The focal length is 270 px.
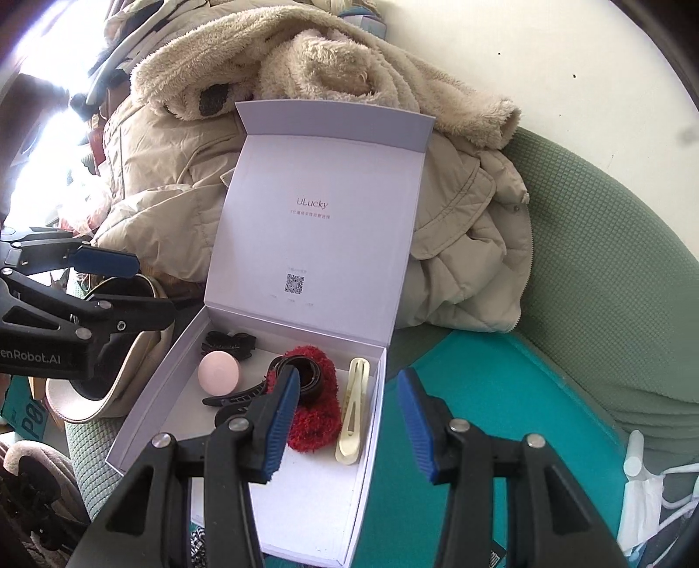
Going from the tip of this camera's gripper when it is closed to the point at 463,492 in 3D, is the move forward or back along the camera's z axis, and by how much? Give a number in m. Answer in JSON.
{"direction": "back", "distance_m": 0.082}

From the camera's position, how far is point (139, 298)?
10.9cm

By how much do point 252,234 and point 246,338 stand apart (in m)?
0.123

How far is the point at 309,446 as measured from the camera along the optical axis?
21.7cm

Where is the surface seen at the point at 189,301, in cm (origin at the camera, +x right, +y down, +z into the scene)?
(-24.0, -0.2, 36.0)

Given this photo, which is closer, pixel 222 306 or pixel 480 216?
pixel 222 306

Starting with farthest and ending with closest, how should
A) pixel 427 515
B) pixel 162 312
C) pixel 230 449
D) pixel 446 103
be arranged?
pixel 446 103, pixel 427 515, pixel 162 312, pixel 230 449

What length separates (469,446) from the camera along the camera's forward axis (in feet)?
0.205

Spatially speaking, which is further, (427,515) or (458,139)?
(458,139)

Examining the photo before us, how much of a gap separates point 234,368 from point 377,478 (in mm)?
188

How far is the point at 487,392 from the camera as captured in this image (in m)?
0.315

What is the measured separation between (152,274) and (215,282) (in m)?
0.155

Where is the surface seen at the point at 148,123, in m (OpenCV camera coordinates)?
(-0.301, -0.271, 0.253)

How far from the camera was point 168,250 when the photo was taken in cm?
26.7

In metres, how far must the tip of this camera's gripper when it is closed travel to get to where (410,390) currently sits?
0.040

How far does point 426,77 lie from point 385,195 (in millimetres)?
305

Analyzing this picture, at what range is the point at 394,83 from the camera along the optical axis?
0.815 feet

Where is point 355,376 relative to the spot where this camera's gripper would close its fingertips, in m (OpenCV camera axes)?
(0.008, 0.043, 0.149)

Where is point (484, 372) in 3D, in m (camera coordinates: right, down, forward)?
(0.196, 0.100, 0.339)

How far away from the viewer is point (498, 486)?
0.216m

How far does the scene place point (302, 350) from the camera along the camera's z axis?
0.274 metres

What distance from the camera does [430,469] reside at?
0.062m

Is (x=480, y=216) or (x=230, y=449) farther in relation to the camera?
(x=480, y=216)

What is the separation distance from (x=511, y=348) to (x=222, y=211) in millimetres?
470

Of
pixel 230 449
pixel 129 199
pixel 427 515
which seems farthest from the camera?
pixel 129 199

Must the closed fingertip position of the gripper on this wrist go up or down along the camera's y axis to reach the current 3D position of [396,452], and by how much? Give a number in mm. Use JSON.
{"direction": "down", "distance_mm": 122}

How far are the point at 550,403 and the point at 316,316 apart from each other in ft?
1.214
